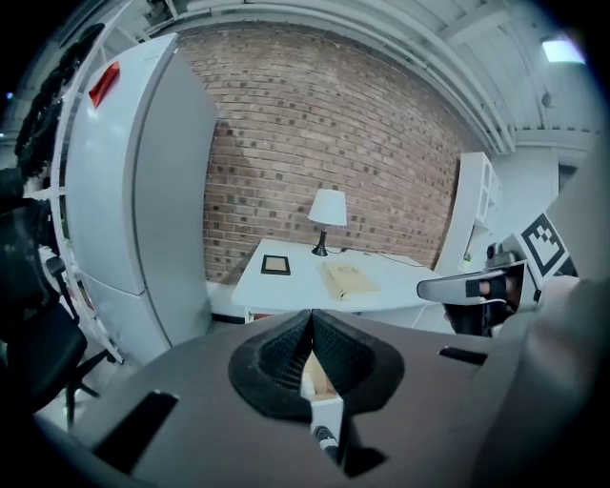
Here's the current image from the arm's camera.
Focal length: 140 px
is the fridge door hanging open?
No, it's shut.
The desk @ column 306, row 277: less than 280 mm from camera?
No.
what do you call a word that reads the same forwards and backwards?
It's called a palindrome, like "level".
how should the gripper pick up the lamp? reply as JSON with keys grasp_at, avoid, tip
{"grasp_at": "dark stem", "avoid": "white shade", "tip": "keep it upright, move slowly and watch for a power cord"}
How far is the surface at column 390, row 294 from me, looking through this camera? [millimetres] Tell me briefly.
Depth: 514 mm.
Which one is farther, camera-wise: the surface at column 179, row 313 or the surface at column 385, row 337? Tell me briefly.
The surface at column 179, row 313 is the more distant one.
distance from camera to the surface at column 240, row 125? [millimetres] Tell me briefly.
686 mm from the camera.
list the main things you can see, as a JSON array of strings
["white fridge", "red item on the fridge door", "brick wall", "table lamp", "white desk", "small dark-framed square", "flat tan item", "black chair", "white shelving unit", "black-and-white square marker", "gripper fingers"]
